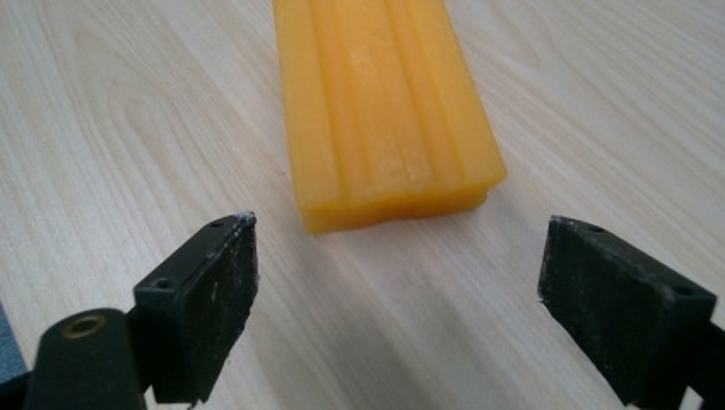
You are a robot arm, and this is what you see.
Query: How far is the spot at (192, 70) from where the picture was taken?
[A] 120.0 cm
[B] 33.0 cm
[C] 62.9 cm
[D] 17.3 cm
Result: D
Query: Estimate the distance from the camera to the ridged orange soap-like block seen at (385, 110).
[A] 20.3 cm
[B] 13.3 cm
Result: B
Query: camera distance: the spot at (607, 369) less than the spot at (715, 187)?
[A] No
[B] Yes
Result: B
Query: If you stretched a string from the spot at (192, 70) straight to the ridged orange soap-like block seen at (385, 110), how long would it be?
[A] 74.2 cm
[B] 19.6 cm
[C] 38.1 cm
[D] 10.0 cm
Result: D
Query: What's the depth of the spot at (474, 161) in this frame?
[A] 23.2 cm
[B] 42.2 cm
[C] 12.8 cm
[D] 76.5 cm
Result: C
